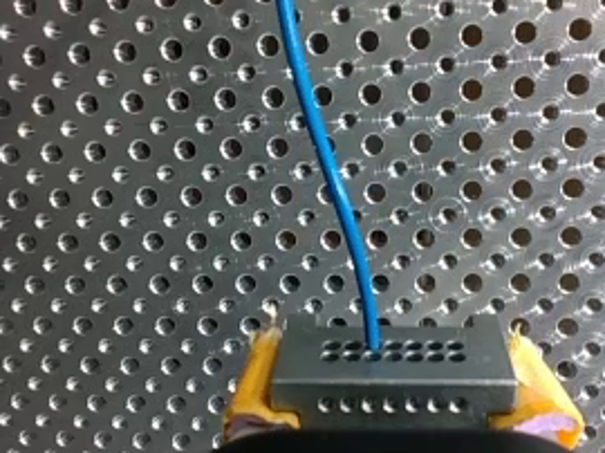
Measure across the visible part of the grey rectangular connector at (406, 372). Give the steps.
Physical size ≈ 4.0 cm
Endpoints: (274, 372), (512, 372)
Size in pixels = 512 - 274 = 238 px
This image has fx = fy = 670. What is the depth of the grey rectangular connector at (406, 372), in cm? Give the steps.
Distance from the camera = focal length * physical size / size in pixels = 670 * 4.0 / 238 = 11.3 cm
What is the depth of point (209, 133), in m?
0.283
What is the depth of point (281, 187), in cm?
29.0
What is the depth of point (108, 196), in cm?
30.1
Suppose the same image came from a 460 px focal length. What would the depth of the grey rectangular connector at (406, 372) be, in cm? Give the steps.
Distance from the camera = focal length * physical size / size in pixels = 460 * 4.0 / 238 = 7.7 cm
